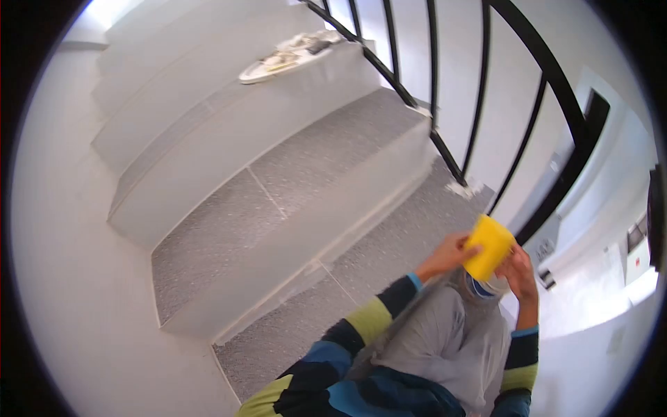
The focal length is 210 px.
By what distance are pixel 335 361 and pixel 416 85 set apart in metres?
0.720

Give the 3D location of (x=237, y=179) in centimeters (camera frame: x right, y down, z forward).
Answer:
(-29.3, -11.4, 57.0)

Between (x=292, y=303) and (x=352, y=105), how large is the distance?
25.68 inches

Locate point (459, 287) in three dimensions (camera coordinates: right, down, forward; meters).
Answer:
(0.444, 0.252, 0.661)

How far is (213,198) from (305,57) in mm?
497

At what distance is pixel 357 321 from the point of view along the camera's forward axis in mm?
382

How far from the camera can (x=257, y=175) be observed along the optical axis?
1.822ft

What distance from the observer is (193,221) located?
0.523m

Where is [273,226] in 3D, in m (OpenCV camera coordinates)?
(-0.142, 0.019, 0.456)

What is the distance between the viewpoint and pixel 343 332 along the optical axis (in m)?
0.371

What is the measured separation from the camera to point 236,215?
493 mm

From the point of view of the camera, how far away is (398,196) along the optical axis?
2.183ft

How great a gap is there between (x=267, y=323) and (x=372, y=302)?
331mm

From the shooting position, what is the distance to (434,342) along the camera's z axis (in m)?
0.483

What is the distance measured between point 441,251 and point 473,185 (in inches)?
15.79

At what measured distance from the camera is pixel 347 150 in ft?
1.751

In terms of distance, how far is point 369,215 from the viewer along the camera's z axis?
63.4 centimetres
